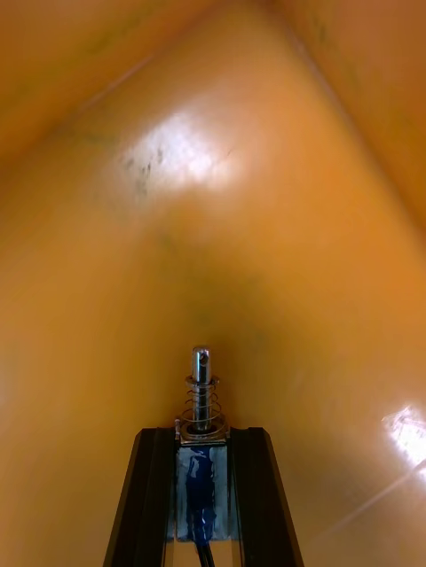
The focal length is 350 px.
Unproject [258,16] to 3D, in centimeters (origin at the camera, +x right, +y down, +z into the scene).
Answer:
(1.5, -7.3, 9.7)

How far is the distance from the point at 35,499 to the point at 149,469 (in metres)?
0.050

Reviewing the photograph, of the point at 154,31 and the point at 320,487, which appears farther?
the point at 320,487

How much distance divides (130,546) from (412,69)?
0.377ft

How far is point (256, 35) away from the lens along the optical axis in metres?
0.098

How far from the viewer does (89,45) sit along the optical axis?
0.081 meters

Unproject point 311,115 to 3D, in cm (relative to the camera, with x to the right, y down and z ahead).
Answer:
(3.1, -4.6, 10.0)

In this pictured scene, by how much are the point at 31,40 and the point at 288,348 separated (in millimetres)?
100

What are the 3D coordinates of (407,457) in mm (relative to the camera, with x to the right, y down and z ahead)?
(66, 60, 112)

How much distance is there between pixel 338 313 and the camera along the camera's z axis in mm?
106

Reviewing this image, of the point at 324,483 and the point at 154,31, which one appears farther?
the point at 324,483

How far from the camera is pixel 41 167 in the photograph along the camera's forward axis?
97mm

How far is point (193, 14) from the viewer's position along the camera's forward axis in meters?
0.094

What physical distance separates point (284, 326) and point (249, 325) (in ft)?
0.035

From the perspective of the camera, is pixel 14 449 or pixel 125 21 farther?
pixel 14 449

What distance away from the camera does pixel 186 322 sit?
0.104 metres

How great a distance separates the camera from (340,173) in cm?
10.2

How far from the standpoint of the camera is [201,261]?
10.2cm

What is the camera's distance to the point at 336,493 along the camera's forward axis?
112 millimetres

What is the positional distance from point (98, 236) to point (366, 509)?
0.401ft

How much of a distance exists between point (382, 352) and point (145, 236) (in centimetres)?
8.1
